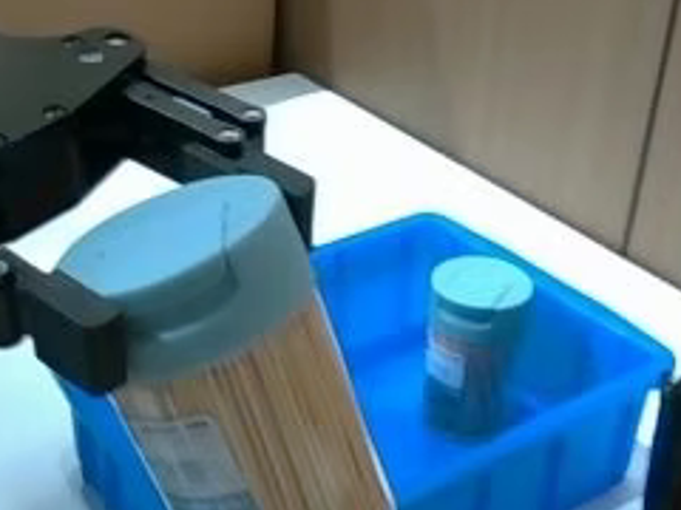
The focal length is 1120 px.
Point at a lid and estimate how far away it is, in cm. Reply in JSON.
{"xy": [205, 262], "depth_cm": 20.3}
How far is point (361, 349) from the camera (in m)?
0.616
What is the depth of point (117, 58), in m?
0.261
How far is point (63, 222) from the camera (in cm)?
74.0
